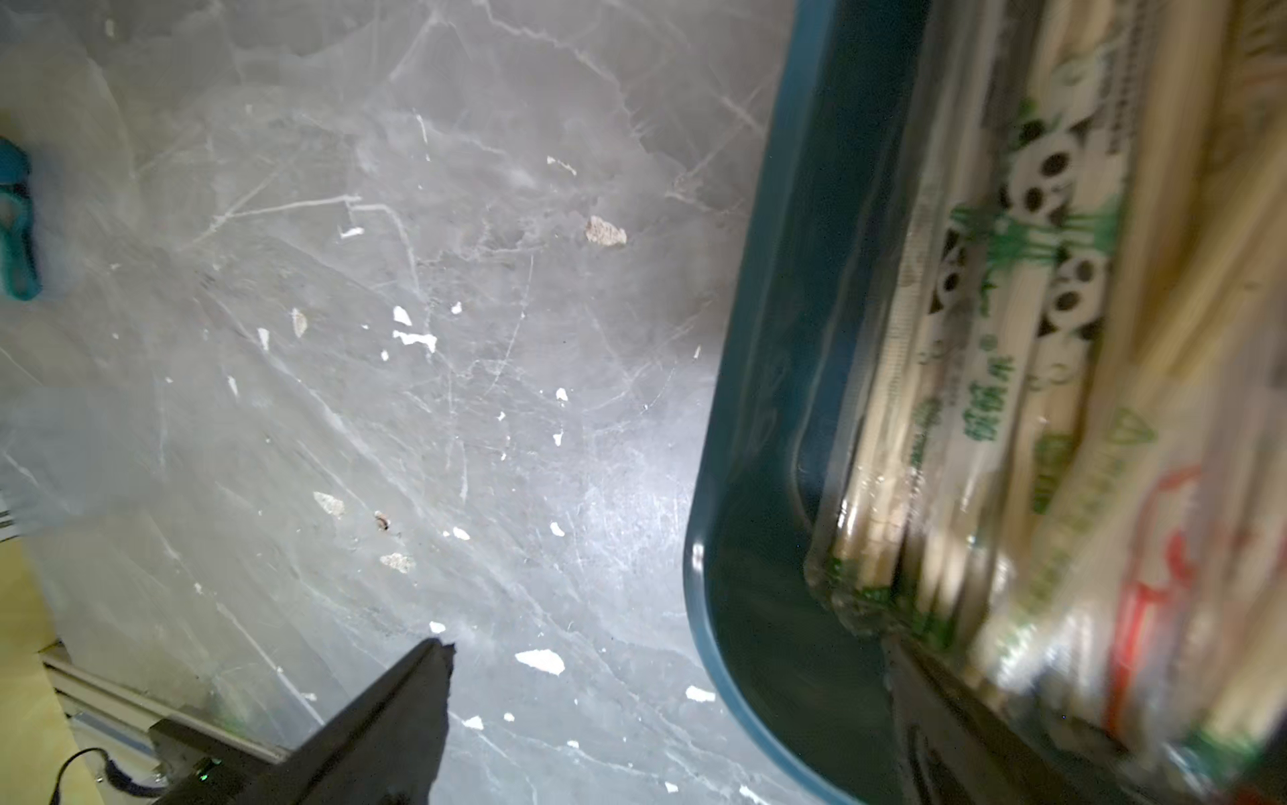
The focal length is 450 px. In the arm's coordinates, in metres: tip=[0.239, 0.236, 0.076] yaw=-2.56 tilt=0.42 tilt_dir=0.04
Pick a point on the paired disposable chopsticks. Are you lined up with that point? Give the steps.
Paired disposable chopsticks: at (1029, 362)
Where the gripper would land: (726, 503)
Offset right in the image ≈ 0.068 m
Offset up in the image ≈ 0.057 m
Image right, in the arm's axes = (cos(yaw), sin(yaw)) = (cos(-2.56), sin(-2.56)) = (-0.836, -0.549)
Image up, in the arm's axes = (-sin(yaw), cos(yaw)) = (0.549, -0.836)
Move = offset right · image right + offset up · image up = 0.068 · (-0.836, -0.549) + 0.057 · (0.549, -0.836) = (-0.026, -0.085) m
Target = tip + move = (0.239, 0.236) + (-0.026, -0.085) = (0.213, 0.151) m
Distance to move = √((-0.026)² + (-0.085)²) = 0.089 m
Lined up (within 0.02 m)? 0.089 ≥ 0.02, so no
